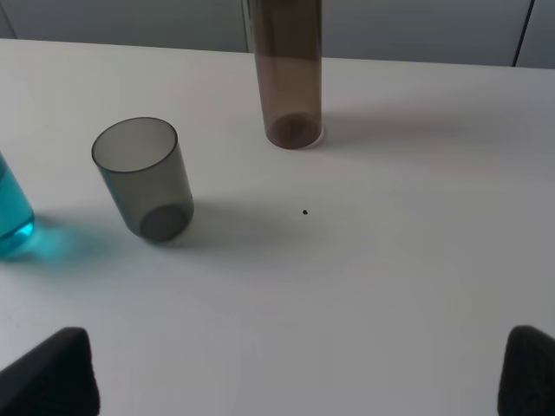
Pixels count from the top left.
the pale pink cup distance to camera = pale pink cup not visible
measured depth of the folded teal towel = folded teal towel not visible
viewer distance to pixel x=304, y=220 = 0.43 metres
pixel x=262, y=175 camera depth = 0.47 metres
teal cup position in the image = x=9, y=217
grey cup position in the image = x=146, y=178
